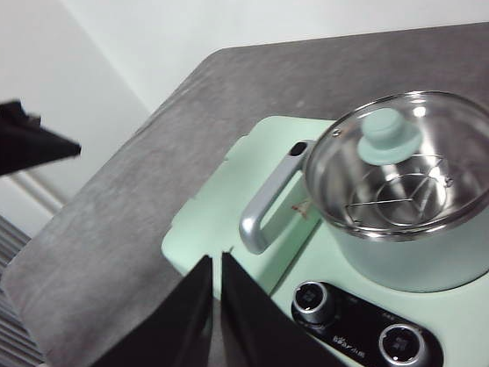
On the wrist cam picture, the knob @ (404, 349) is away from where the fingers aim, vertically, by 15.9 cm down.
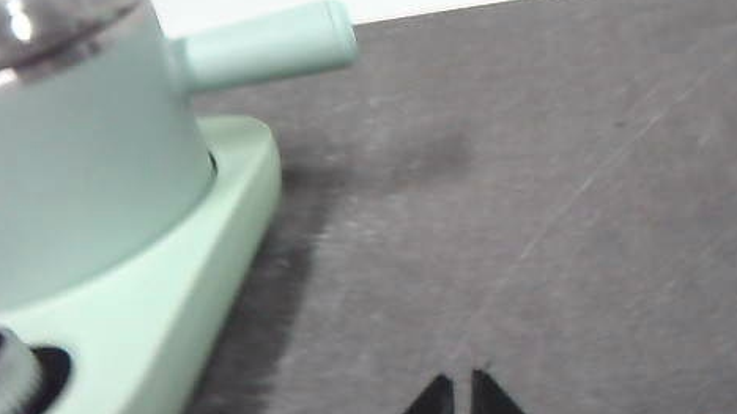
On the wrist cam picture, the lid is away from where the fingers aim, vertically, by 4.9 cm up.
